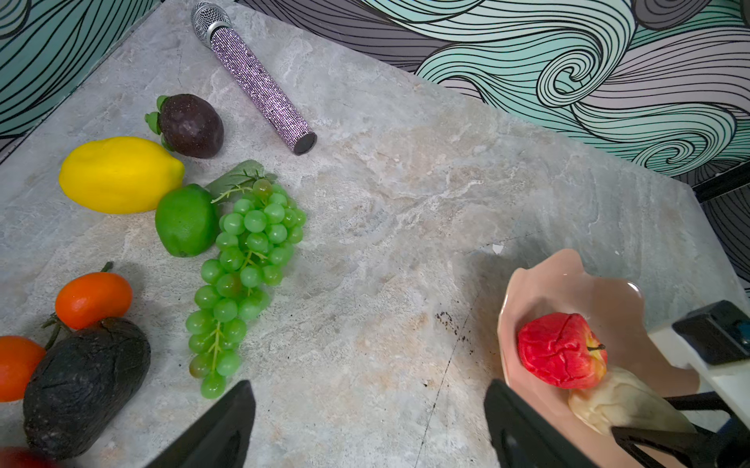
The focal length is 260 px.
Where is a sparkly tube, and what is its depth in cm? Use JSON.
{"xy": [233, 52], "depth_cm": 33.8}
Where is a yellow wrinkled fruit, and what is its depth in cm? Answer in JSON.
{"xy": [118, 174], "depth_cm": 22.2}
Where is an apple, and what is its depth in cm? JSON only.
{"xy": [561, 350], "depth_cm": 25.8}
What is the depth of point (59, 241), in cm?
23.9
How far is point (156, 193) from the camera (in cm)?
24.3
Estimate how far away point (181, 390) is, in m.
0.218
